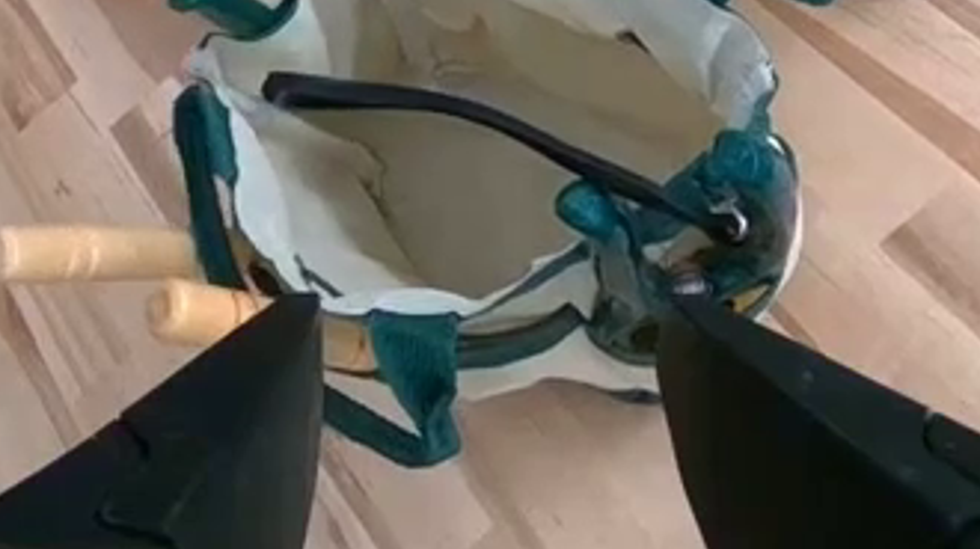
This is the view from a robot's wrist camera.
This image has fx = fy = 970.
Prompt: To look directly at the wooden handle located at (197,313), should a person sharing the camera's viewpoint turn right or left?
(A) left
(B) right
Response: (A)

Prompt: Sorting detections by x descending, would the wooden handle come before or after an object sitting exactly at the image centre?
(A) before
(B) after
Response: (B)

